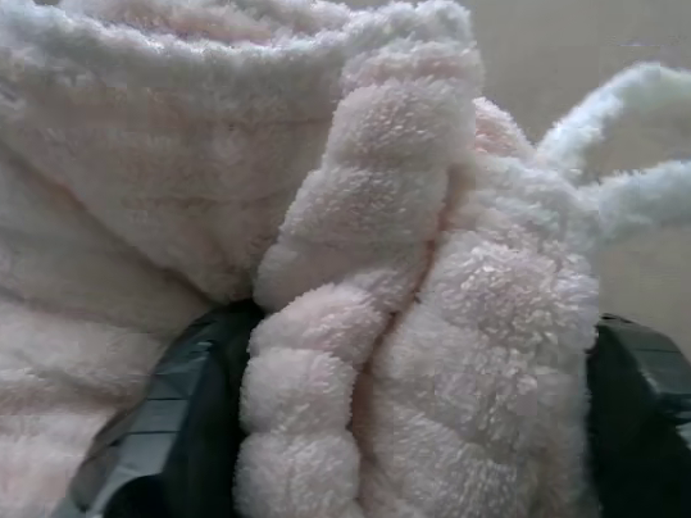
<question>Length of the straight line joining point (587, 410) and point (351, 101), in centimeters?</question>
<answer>5.3cm</answer>
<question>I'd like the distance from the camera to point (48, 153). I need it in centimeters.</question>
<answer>7.9cm</answer>
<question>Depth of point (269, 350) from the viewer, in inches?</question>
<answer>3.0in</answer>
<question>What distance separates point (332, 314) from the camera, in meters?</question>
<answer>0.076m</answer>
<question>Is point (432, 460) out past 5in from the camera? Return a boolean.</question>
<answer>false</answer>
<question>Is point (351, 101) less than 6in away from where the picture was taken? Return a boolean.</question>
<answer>true</answer>
